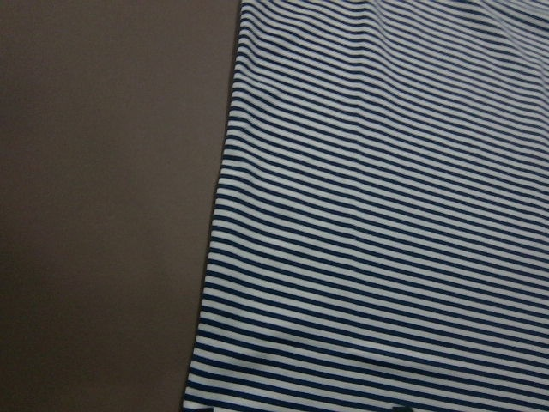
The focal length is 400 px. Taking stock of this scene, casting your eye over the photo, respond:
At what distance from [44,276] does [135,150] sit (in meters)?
0.081

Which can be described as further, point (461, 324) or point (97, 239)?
point (461, 324)

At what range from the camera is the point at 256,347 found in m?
0.224

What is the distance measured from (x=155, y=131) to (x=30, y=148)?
0.214ft

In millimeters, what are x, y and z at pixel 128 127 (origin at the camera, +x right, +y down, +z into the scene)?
(-84, -46, 228)

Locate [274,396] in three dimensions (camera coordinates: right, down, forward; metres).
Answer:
(0.000, 0.105, 0.224)

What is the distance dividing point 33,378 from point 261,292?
121 mm

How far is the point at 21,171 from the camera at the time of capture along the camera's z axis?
0.679 feet

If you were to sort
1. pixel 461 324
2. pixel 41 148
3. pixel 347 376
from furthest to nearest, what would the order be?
pixel 461 324
pixel 347 376
pixel 41 148

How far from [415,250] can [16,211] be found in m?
0.236

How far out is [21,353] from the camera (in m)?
0.190

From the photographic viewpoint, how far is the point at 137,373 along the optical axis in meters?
0.201

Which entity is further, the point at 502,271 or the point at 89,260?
the point at 502,271

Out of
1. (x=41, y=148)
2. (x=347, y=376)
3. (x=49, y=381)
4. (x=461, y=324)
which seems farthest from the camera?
(x=461, y=324)

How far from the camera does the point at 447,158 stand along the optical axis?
301 mm

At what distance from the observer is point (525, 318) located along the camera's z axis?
27.6cm

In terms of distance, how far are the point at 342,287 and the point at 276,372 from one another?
63 mm

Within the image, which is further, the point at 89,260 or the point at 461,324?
the point at 461,324

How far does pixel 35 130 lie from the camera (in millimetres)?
215

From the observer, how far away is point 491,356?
26.3 centimetres

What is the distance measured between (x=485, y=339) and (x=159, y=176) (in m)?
0.234

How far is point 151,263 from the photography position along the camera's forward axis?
21.4 centimetres

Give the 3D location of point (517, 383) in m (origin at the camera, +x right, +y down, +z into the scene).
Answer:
(0.161, 0.116, 0.263)
